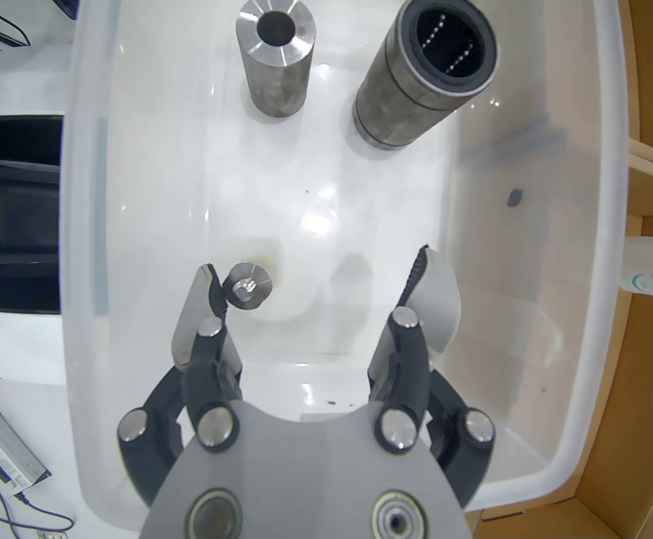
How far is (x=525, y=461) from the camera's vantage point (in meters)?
0.10

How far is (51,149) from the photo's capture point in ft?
1.38

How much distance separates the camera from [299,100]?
14.9 cm

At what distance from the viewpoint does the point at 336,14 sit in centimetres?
15.8

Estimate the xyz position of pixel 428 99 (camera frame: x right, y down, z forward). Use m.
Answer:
(0.049, -0.072, 0.103)

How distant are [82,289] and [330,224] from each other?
13.4cm

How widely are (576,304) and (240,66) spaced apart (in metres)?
0.23

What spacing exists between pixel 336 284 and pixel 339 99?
0.13m

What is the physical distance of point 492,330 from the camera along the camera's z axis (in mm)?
135

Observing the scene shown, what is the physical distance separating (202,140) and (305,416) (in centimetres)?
21.1

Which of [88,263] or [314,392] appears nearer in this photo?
[88,263]

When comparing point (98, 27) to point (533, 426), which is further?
point (533, 426)

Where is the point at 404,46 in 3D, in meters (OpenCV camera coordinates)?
(0.037, -0.091, 0.096)

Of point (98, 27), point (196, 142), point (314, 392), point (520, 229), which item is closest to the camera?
point (98, 27)

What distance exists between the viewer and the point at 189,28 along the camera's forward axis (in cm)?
14.6

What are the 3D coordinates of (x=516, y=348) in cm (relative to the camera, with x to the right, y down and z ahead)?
(10.4, 4.5, 12.0)

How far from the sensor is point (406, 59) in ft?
0.31

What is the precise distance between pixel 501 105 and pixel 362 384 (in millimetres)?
208

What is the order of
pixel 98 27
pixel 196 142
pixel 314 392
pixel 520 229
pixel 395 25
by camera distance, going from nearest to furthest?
1. pixel 98 27
2. pixel 395 25
3. pixel 520 229
4. pixel 196 142
5. pixel 314 392

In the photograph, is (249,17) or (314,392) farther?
(314,392)

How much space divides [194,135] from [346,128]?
0.330 ft

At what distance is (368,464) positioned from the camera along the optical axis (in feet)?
0.17

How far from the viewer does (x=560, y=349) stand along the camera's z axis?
0.323 feet
